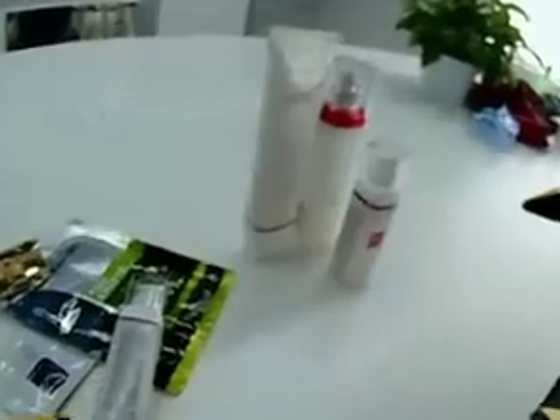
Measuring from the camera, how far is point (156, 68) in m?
0.775

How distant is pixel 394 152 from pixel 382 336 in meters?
0.137

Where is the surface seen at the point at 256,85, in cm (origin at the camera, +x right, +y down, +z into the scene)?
(-4.6, -24.2, 76.2)

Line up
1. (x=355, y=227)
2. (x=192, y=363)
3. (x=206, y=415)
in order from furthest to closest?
(x=355, y=227) → (x=192, y=363) → (x=206, y=415)

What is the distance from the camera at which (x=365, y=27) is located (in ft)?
8.662

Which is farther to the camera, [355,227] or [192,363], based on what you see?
[355,227]

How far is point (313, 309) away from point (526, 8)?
235.8 centimetres

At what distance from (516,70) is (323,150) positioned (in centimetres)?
91.1

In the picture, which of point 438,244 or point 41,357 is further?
point 438,244

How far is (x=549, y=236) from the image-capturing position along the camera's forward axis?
1.607 feet

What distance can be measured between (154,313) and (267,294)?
0.100m

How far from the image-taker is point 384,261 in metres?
0.368

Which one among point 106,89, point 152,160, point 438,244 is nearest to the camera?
point 438,244

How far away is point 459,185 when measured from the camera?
555 mm

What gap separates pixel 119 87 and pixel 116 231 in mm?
408

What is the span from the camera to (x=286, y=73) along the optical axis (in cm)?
25.4

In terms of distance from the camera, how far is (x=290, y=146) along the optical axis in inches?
11.30

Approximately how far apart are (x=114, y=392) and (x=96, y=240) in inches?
6.46

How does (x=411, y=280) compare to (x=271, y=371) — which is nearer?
(x=271, y=371)

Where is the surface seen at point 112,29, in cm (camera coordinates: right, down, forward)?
(-135.5, -148.7, 287.2)

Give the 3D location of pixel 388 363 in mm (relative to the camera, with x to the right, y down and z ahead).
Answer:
(78, 109, 268)

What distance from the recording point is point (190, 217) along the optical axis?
0.370 m

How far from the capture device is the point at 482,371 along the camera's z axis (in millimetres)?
272
